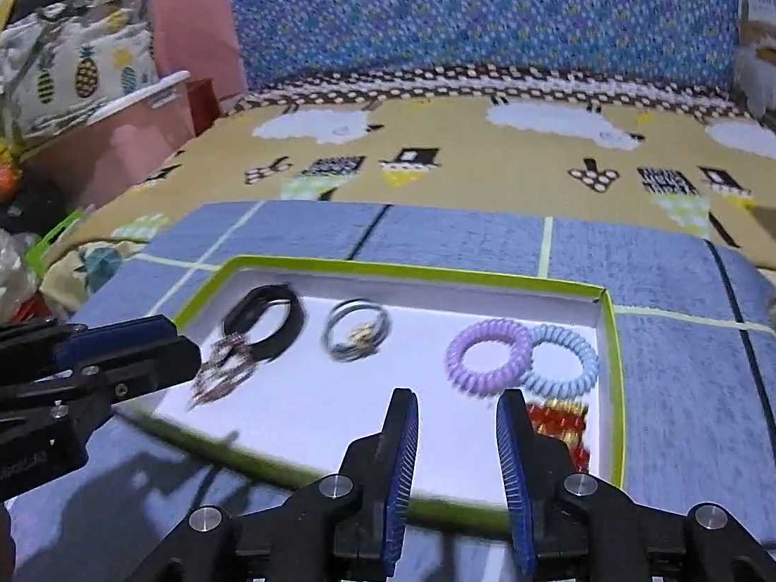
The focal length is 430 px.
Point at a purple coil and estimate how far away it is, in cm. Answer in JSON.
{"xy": [498, 328], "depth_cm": 26.7}
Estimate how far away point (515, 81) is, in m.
1.130
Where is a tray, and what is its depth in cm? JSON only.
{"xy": [287, 427], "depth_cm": 22.5}
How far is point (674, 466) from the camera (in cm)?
19.3
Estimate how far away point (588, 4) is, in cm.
104.0
